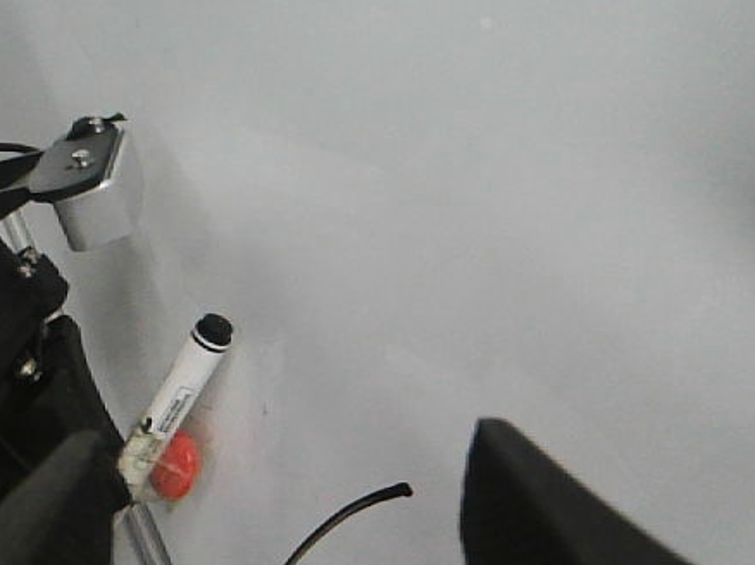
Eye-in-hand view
Operator: Along the approach axis only, how far from the fingertips to the white marker at [197, 360], in inches? A rough figure will do.
Robot: Approx. 8 in.
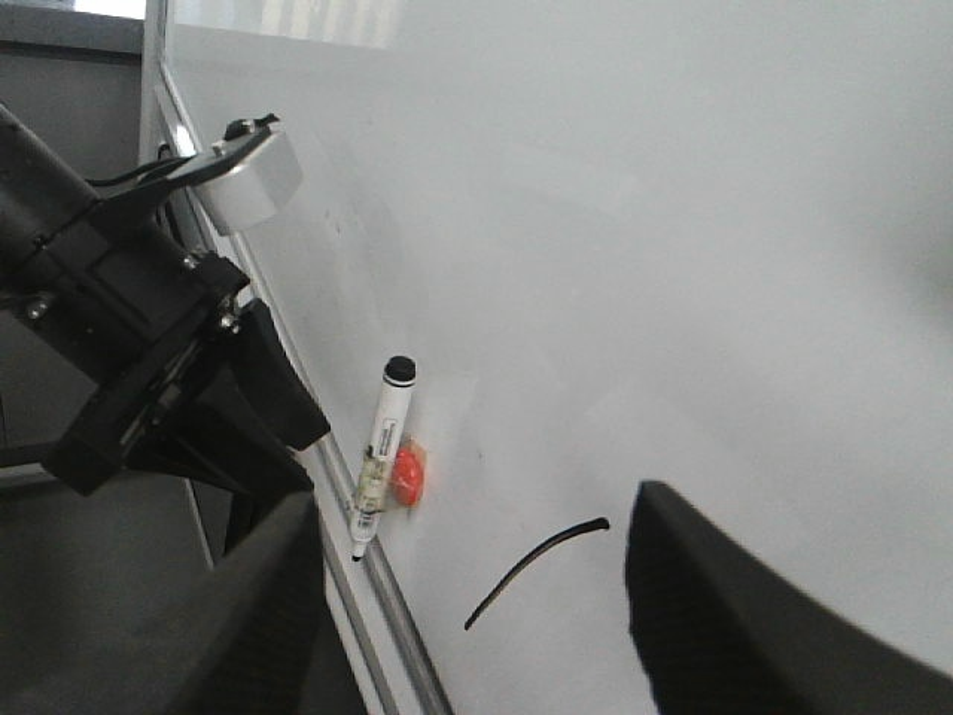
Operator: Along the approach axis only, how far from the fingertips to the white marker at [402, 371], in inches? A rough figure will do.
Robot: Approx. 8 in.
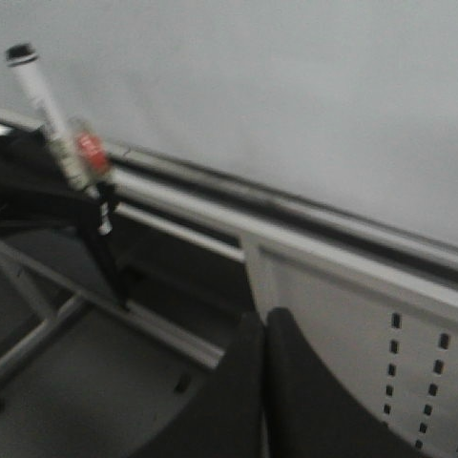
Operator: Along the approach axis only, how far from the fingertips to the white marker at [22, 59], in inches? A rough figure will do.
Robot: Approx. 7 in.
